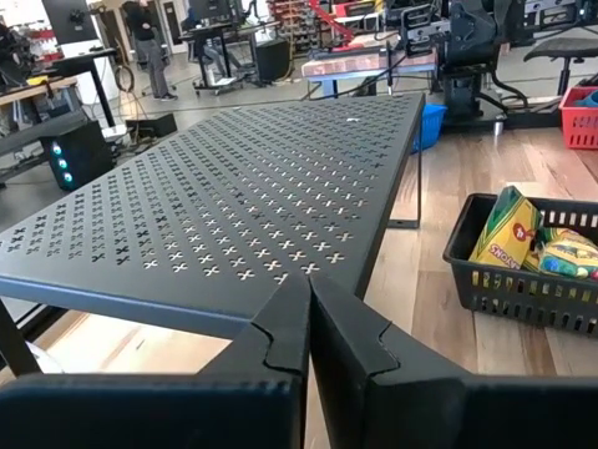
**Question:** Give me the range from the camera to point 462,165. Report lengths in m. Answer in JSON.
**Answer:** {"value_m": 0.51}

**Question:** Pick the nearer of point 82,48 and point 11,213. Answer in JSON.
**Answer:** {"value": "point 11,213"}

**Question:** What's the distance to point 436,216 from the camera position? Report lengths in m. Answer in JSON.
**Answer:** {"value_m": 0.41}

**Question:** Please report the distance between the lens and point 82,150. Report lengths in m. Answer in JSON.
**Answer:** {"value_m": 2.86}

